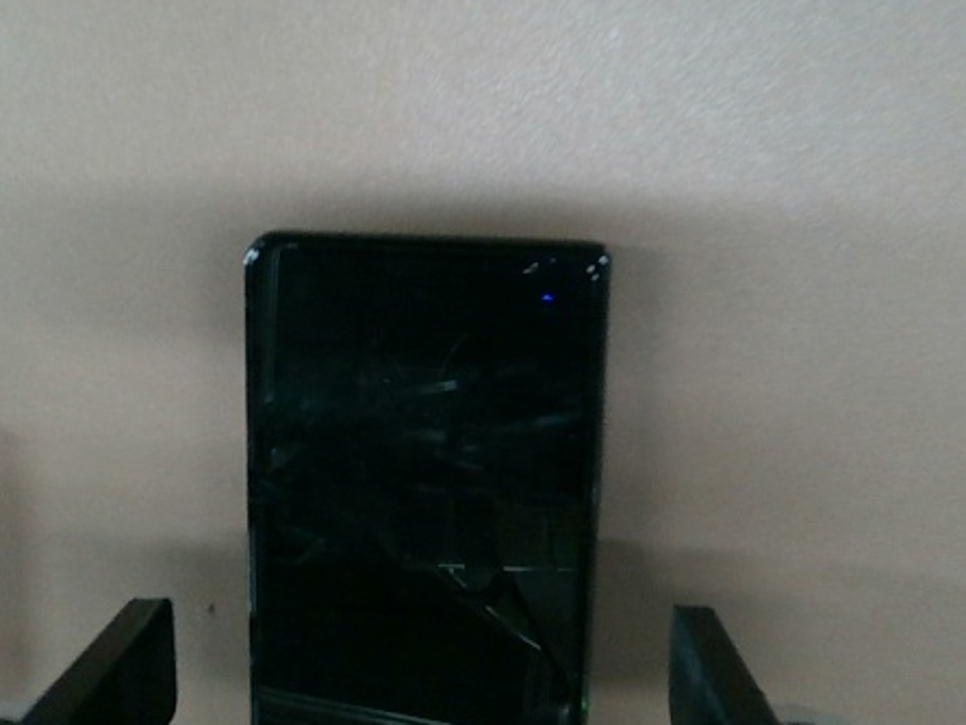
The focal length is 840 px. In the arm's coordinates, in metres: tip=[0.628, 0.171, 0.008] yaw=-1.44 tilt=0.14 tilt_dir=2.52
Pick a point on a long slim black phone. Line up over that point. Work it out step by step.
Long slim black phone: pixel (424, 370)
Going straight down, the gripper lands at: (425, 622)
Offset right in the picture ≈ 0.002 m
Offset up in the picture ≈ 0.051 m
Picture right, in the arm's axes = (cos(yaw), sin(yaw)) = (cos(-1.44), sin(-1.44)) = (0.130, -0.991)
Picture up, in the arm's axes = (-sin(yaw), cos(yaw)) = (0.991, 0.130)
Move = offset right × picture right + offset up × picture up = 0.002 × (0.130, -0.991) + 0.051 × (0.991, 0.130) = (0.051, 0.005) m
Target = tip + move = (0.628, 0.171) + (0.051, 0.005) = (0.679, 0.176) m
Distance to move = √(0.051² + 0.005²) = 0.051 m
Lined up before the move (within 0.02 m)? 0.051 ≥ 0.02, so no
